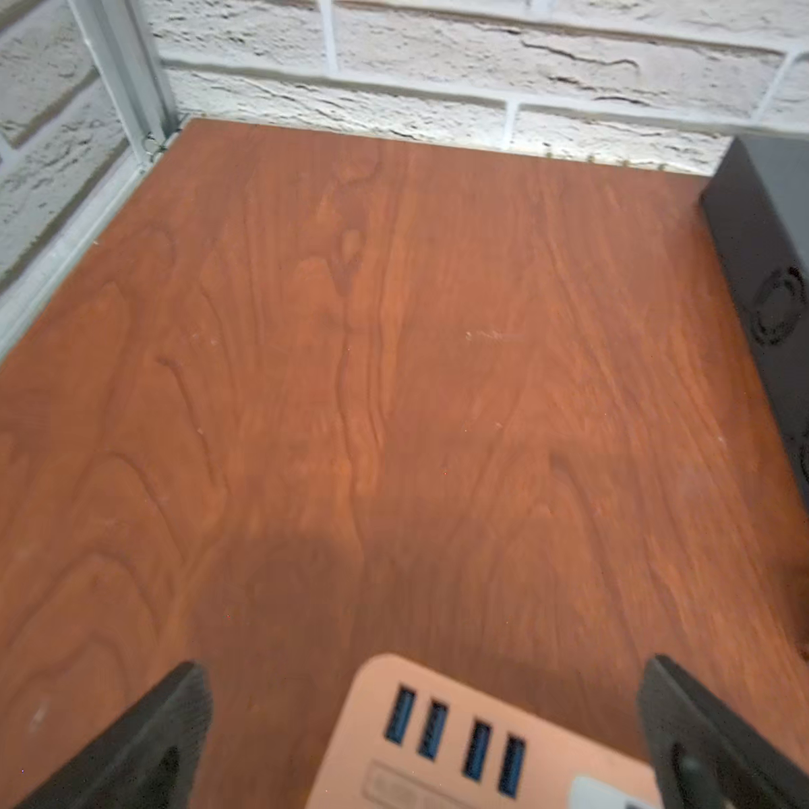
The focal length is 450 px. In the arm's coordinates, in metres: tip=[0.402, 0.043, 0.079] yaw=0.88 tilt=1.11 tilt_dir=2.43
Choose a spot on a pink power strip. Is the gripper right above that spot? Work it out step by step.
Pink power strip: at (456, 736)
Going straight down, the gripper lands at: (425, 695)
Gap right in the picture: about 0.008 m
Gap up in the picture: about -0.009 m
Picture right, in the arm's axes = (cos(yaw), sin(yaw)) = (cos(0.88), sin(0.88)) = (0.637, 0.771)
Picture up, in the arm's axes = (-sin(yaw), cos(yaw)) = (-0.771, 0.637)
Move = gap right * picture right + gap up * picture up = 0.008 * (0.637, 0.771) + (-0.009) * (-0.771, 0.637) = (0.012, 0.000) m
New position = tip + move = (0.402, 0.043) + (0.012, 0.000) = (0.414, 0.043) m
Distance to move = sqrt(0.012^2 + 0.000^2) = 0.012 m
Lined up (within 0.02 m)? 0.012 < 0.02, so yes
